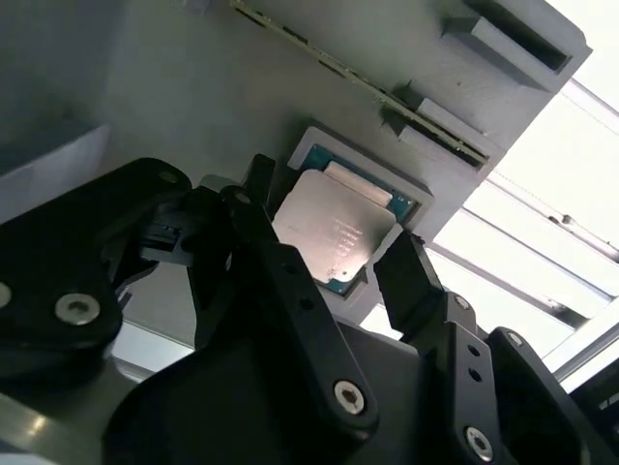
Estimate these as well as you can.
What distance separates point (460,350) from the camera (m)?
Approx. 0.088 m

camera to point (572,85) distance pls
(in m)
Approx. 0.147 m

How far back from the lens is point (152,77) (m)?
Approx. 0.141 m

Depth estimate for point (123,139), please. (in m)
Approx. 0.152 m

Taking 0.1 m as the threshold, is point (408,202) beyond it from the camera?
Yes

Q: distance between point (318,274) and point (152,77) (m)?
Approx. 0.101 m

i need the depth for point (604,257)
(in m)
Approx. 0.185 m

